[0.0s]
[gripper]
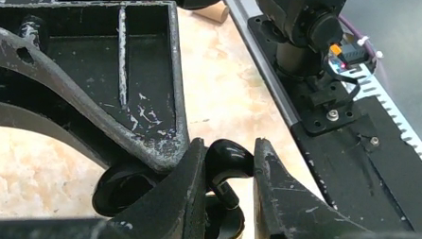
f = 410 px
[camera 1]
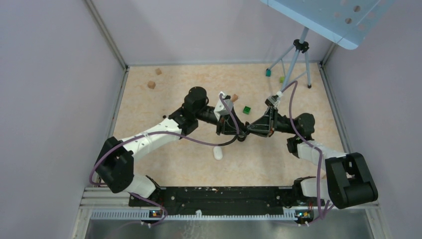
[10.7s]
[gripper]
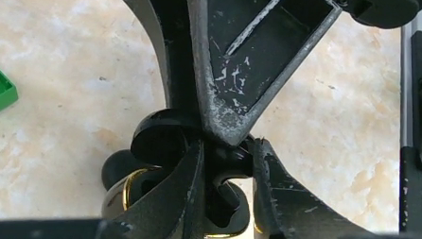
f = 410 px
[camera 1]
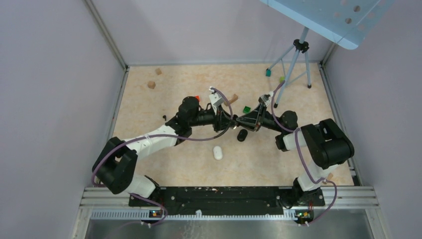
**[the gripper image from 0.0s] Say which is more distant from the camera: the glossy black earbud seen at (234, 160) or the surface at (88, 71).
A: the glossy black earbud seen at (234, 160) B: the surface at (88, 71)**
B: the surface at (88, 71)

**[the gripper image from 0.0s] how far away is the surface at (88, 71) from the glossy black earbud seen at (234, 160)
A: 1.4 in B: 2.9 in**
B: 2.9 in

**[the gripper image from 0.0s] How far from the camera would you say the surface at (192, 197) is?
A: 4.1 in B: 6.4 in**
A: 4.1 in

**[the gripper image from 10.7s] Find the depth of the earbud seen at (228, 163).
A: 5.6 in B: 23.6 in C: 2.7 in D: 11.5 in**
A: 5.6 in

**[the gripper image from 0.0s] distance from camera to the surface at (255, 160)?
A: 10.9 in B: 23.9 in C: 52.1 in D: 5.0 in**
D: 5.0 in

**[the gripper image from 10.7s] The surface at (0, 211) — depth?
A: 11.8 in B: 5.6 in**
A: 11.8 in

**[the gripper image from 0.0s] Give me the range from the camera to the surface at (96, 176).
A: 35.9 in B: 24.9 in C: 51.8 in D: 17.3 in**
D: 17.3 in

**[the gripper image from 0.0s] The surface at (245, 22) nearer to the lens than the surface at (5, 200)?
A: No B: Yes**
A: No

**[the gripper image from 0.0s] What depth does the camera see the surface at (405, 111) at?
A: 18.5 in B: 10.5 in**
A: 18.5 in

